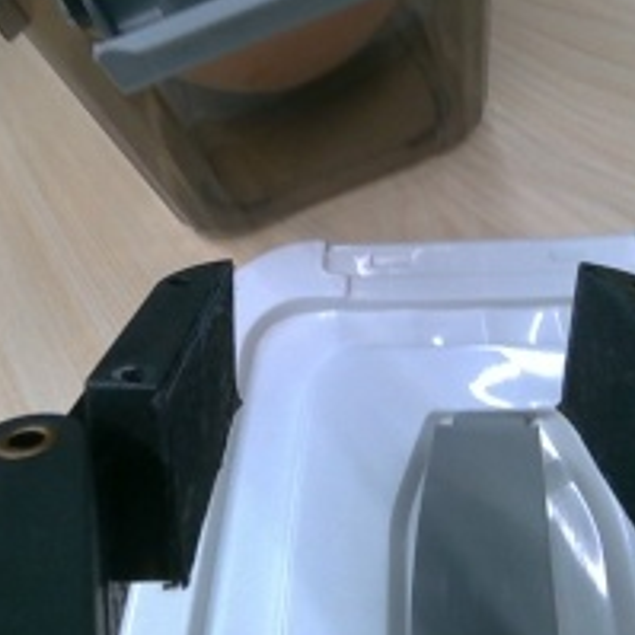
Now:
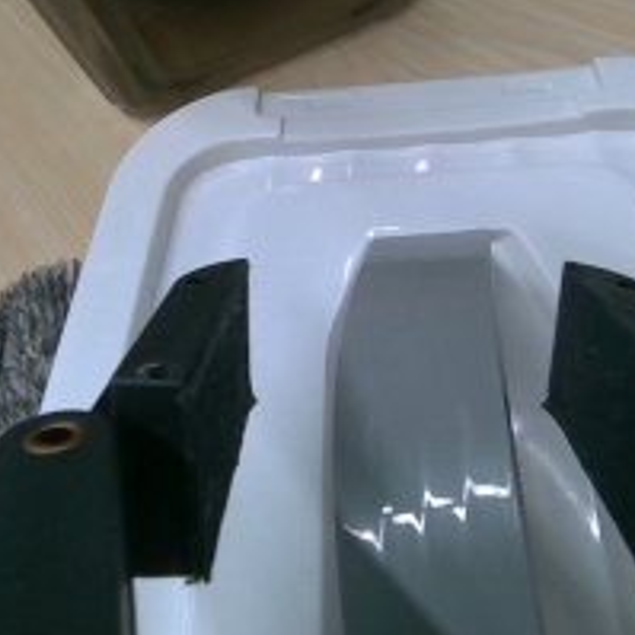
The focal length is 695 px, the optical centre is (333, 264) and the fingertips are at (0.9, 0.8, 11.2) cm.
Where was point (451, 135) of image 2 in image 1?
[503, 302]
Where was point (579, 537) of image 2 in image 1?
out of view
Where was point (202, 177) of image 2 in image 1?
[275, 328]
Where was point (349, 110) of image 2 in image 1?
[409, 269]
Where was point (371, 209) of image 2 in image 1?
[431, 379]
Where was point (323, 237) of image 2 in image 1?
[388, 405]
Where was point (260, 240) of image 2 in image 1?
[329, 399]
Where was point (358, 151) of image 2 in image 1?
[418, 311]
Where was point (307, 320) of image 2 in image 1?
[374, 487]
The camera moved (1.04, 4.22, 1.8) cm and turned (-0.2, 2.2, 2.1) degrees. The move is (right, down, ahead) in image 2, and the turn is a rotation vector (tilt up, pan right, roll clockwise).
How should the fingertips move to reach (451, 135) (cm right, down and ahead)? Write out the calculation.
In image 1: (503, 302)
Lens distortion: small
Corrected for the turn = (503, 302) rotated by (0.2, -2.2, -2.1) degrees = (476, 294)
Parallax in y = 294 - 135 = 159 px
Pixels from centre = 294 - 264 = 30 px
Depth = (focal length * move down - pixels from centre * move ahead) / parallax = (695 * 4.22 - 30 * 1.8) / 159 = (2932.9 - 54) / 159 = 2878.9 / 159 = 18.1 cm
Right of the camera = (x - centre x) * depth / focal length = (451 - 333) * 18.1 / 695 = 3.1 cm
Down from the camera = (y - centre y) * depth / focal length = (135 - 264) * 18.1 / 695 = -3.4 cm
Offset = (right, down, depth) - fingertips = (3.1, -3.4, 18.1) - (0.9, 0.8, 11.2) = (2.2, -4.2, 6.9) cm
If I closed now, would that point be between the fingertips? no
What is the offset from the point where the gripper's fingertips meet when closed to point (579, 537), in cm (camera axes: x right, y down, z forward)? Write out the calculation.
In image 1: out of view, so can't triangulate
Estimated depth: about 11.1 cm
Right of the camera = (x - centre x) * depth / focal length = (579 - 333) * 11.1 / 695 = 3.9 cm
Down from the camera = (y - centre y) * depth / focal length = (537 - 264) * 11.1 / 695 = 4.4 cm
Offset = (right, down, depth) - fingertips = (3.9, 4.4, 11.1) - (0.9, 0.8, 11.2) = (3.0, 3.6, -0.1) cm
If I closed now, would that point be between the fingertips? no
